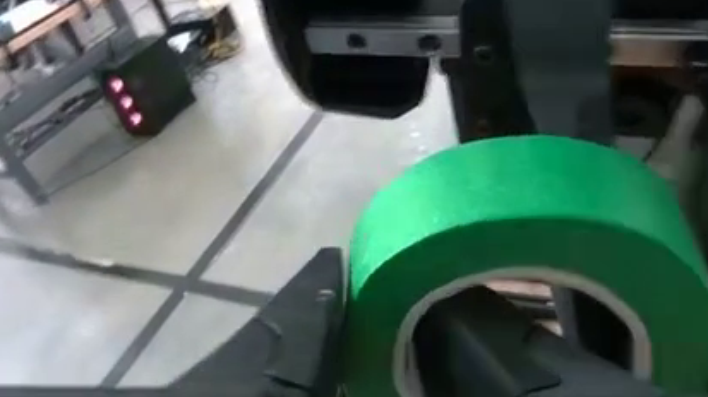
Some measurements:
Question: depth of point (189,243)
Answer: 96.9 in

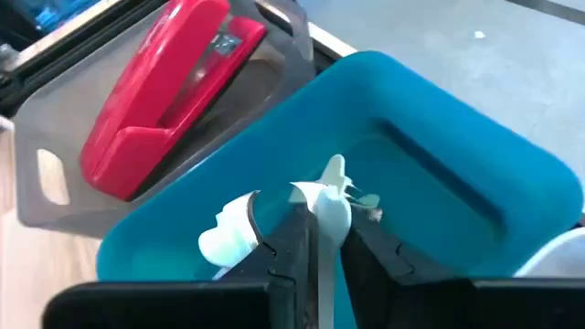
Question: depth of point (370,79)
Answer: 6.8 in

